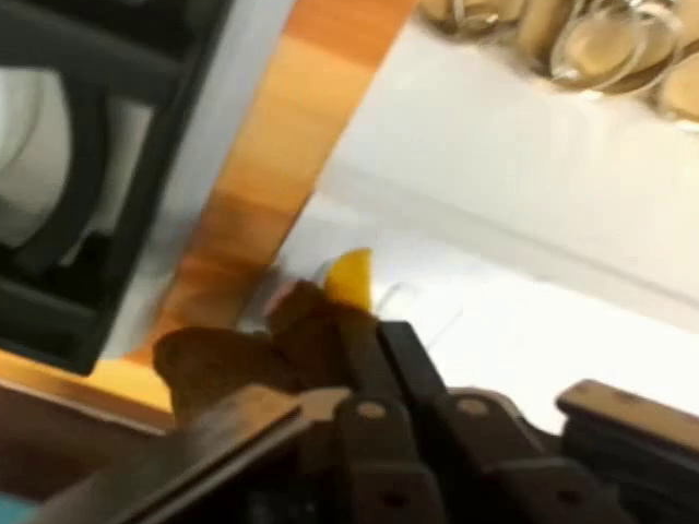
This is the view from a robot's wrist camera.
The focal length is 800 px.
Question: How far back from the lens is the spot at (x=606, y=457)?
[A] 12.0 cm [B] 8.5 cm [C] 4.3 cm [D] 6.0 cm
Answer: A

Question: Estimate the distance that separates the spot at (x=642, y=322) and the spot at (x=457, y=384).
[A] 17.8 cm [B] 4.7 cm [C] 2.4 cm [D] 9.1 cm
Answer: B

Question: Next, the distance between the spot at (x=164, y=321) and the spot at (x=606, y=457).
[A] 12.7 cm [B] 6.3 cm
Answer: A

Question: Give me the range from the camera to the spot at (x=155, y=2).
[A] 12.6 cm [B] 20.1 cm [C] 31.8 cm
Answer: A

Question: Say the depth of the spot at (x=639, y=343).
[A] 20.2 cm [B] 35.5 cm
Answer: A

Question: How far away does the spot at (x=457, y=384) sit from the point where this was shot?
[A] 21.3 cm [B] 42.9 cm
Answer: A

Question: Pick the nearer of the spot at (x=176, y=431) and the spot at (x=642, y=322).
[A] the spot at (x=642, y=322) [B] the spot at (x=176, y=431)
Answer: B

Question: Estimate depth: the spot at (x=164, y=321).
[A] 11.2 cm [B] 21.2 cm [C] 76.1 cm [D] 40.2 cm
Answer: B

